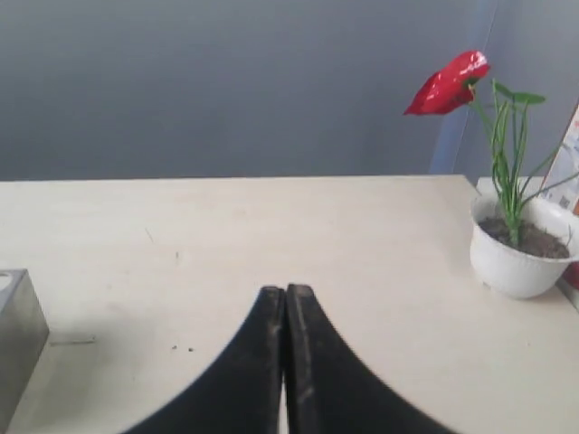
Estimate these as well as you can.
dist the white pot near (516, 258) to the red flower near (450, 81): 285mm.
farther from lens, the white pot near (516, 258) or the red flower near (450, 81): The red flower.
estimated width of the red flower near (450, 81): 62mm.
